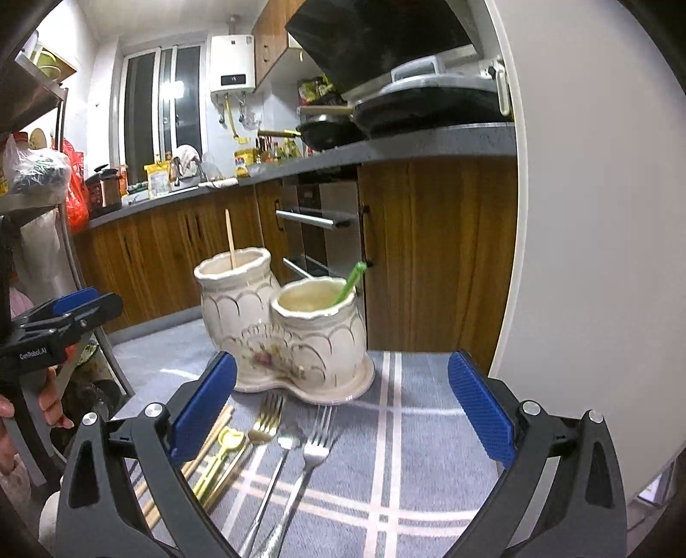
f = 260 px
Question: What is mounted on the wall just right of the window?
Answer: It is a white box-shaped appliance with pipes beneath it, which looks like a water heater.

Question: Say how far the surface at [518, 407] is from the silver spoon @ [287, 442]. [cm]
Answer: about 22.5cm

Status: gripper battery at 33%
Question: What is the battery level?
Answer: The gripper battery is at 33%.

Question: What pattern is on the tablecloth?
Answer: The grey tablecloth has pale stripes that cross in a plaid pattern.

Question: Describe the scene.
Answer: A gripper with blue pads faces a cream ceramic double pot on a cloth-covered table, with forks, a spoon and other utensils lying in front of it. Behind is a kitchen with wood-fronted cabinets, pans on the counter and a window. A hand holding another gripper device is visible at the left edge.

